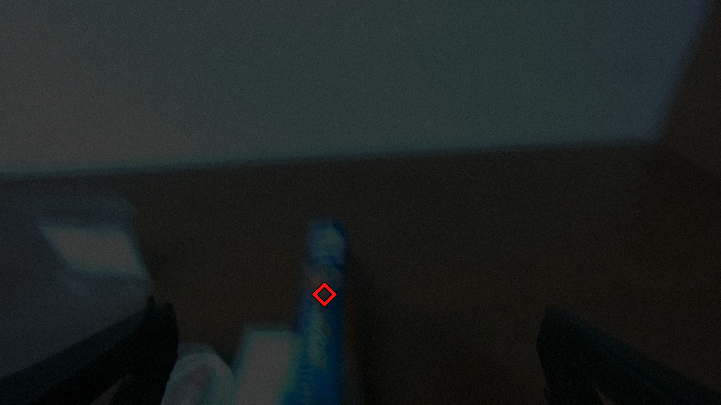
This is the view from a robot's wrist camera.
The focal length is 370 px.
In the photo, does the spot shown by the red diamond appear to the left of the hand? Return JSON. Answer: {"estimate": true}
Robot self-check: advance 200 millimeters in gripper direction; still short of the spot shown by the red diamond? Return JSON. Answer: {"estimate": false}
